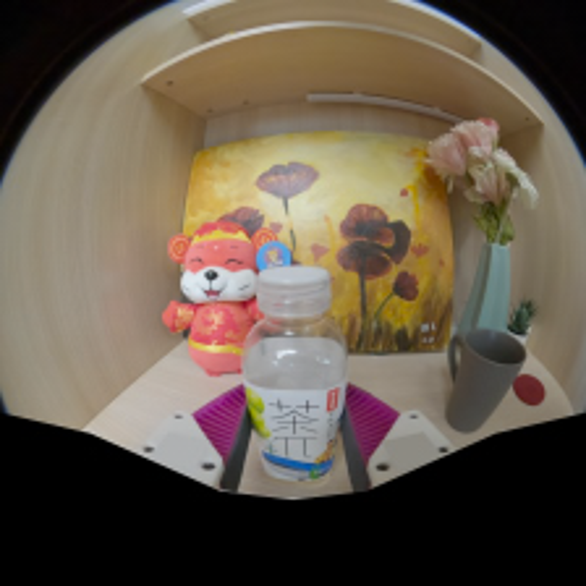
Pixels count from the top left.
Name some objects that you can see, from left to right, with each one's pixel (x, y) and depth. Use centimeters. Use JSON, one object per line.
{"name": "red plush toy", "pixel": [218, 275], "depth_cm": 27.6}
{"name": "flower painting", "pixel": [370, 210], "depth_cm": 33.9}
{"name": "pink artificial flower", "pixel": [446, 153], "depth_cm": 22.3}

